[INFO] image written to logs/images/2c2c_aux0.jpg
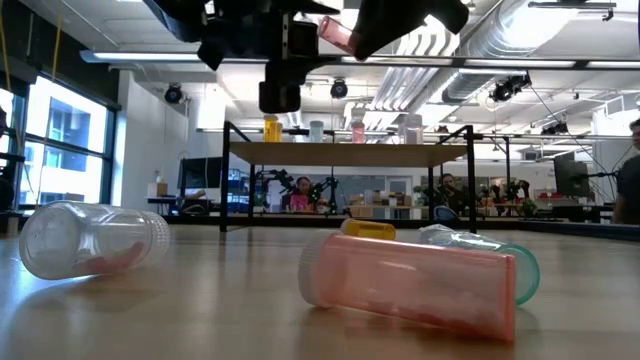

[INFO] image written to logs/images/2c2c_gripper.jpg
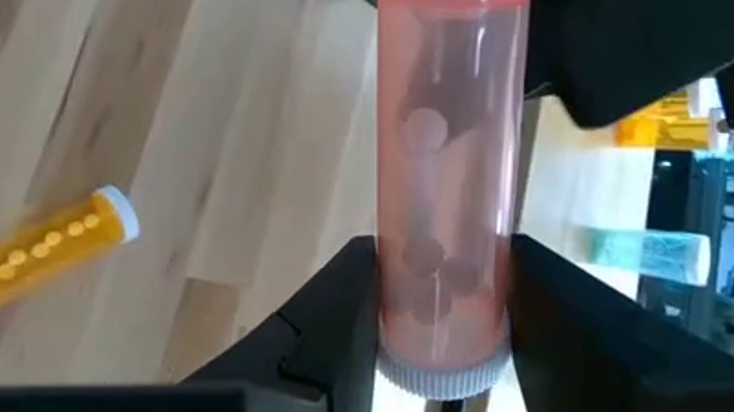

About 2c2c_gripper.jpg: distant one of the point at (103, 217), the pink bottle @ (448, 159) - The point at (103, 217).
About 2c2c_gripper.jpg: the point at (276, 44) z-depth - 13.8 inches.
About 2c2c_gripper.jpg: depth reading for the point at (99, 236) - 10.6 inches.
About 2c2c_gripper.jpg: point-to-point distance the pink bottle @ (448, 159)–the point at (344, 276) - 1.0 inches.
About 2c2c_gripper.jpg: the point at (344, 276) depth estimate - 3.5 inches.
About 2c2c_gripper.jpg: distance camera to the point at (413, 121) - 3.8 inches.
